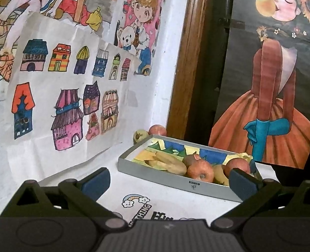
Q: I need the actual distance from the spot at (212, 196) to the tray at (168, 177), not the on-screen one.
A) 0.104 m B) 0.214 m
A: A) 0.104 m
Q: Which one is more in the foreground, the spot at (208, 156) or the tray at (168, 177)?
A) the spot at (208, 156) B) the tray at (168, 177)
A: B) the tray at (168, 177)
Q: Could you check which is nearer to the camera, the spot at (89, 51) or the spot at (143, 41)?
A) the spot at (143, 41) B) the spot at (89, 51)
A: B) the spot at (89, 51)
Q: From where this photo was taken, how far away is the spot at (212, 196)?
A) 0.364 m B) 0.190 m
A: A) 0.364 m
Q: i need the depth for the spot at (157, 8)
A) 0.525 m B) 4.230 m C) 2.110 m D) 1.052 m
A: A) 0.525 m
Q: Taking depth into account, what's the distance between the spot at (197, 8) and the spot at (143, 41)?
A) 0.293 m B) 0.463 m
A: A) 0.293 m
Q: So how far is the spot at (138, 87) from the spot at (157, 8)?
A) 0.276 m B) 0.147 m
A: A) 0.276 m
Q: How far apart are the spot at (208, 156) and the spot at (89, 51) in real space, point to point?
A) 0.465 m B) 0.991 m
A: A) 0.465 m
